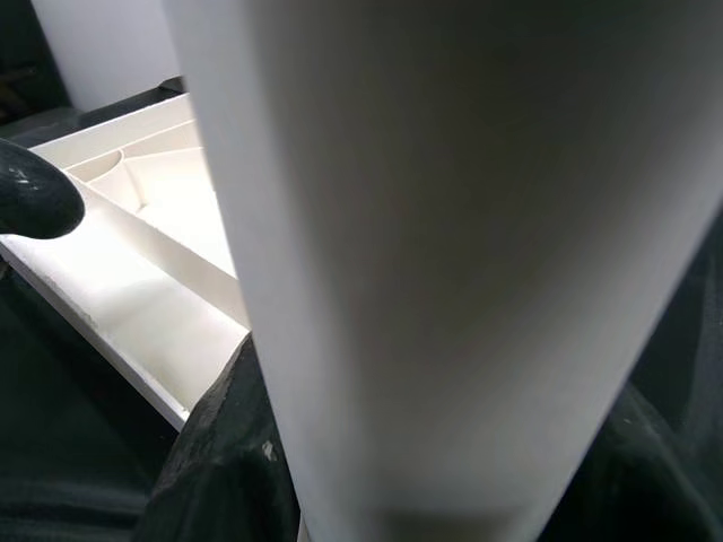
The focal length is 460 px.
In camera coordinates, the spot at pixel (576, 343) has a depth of 54 mm.
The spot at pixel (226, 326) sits 207 mm from the camera.
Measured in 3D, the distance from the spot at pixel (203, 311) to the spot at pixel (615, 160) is 201 mm.
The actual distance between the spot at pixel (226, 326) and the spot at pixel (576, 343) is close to 177 mm.
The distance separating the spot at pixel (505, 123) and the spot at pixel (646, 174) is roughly 16 mm.
